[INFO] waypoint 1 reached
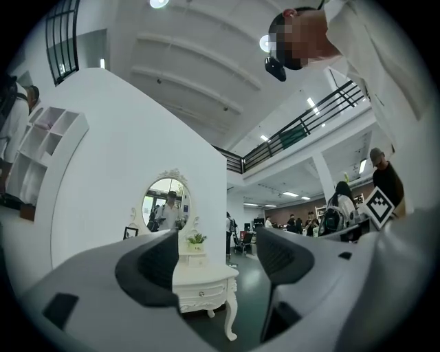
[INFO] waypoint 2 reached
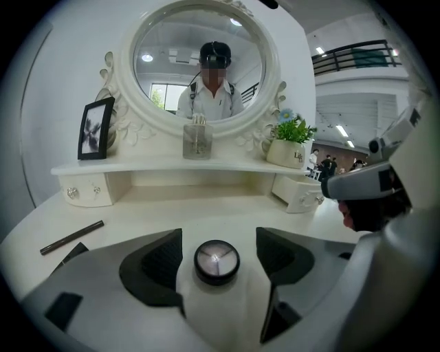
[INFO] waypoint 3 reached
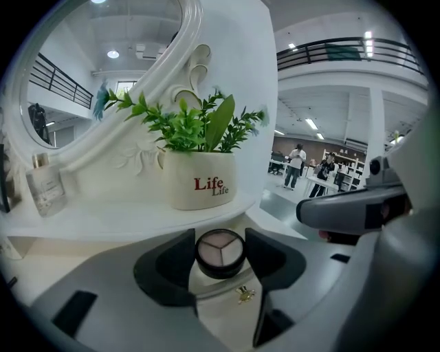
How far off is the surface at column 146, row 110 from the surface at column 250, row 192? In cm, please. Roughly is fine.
44 cm
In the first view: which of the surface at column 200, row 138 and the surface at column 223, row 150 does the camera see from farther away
the surface at column 223, row 150
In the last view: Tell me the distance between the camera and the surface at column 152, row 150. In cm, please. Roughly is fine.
18 cm
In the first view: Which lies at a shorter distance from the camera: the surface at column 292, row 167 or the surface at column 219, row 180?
the surface at column 219, row 180
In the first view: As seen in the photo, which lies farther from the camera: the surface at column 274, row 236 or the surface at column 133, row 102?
the surface at column 133, row 102
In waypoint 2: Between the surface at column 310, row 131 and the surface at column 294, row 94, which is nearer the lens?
the surface at column 310, row 131
